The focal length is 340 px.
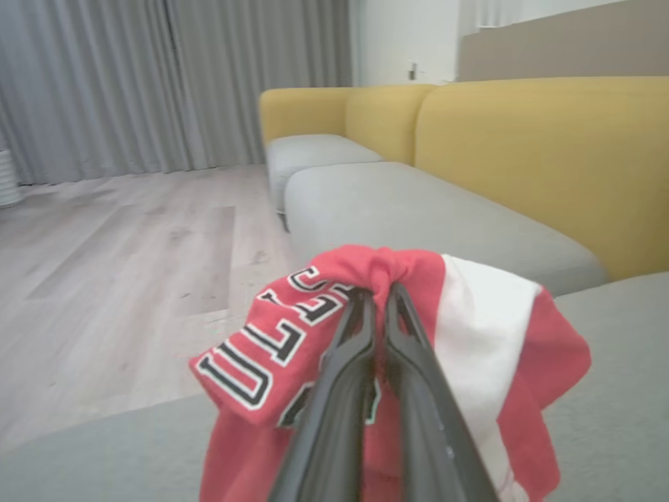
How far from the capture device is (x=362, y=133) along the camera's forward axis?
226.1cm

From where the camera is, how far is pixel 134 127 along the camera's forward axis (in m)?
3.173

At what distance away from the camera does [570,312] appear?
0.425 metres

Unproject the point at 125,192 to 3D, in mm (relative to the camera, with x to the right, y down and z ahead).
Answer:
(-1528, -425, 2692)

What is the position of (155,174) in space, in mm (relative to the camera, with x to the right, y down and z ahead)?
(-1586, -680, 3264)

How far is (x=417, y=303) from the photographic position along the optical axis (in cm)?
10.7

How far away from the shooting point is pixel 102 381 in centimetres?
91.5

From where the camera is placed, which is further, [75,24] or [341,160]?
[75,24]

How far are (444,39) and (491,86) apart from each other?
0.878 meters

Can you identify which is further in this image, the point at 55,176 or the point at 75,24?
the point at 55,176

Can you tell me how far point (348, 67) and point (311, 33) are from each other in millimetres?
439

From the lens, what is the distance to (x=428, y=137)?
1.448m

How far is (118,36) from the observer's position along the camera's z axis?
2909mm

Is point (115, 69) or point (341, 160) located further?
point (115, 69)

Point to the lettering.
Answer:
(286, 345)

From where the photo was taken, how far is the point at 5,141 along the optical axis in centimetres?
296.0

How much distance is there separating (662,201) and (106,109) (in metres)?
3.728

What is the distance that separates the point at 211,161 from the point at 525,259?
3321 mm
